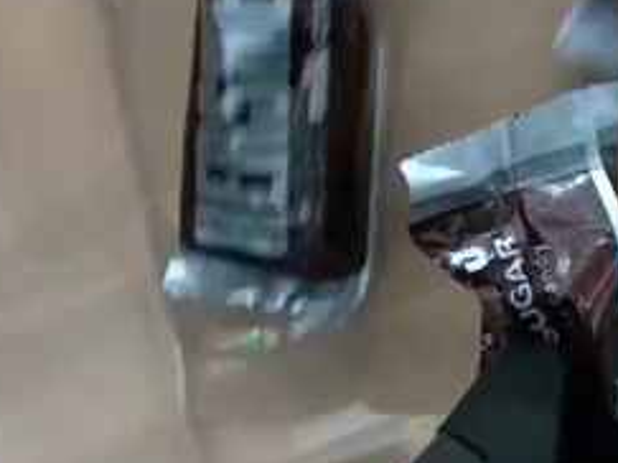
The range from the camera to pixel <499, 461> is 7 cm.
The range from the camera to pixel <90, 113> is 14 cm.
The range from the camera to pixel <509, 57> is 13 cm.
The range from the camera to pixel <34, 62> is 14 cm.
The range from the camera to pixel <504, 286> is 10 cm.
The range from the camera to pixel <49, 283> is 14 cm.
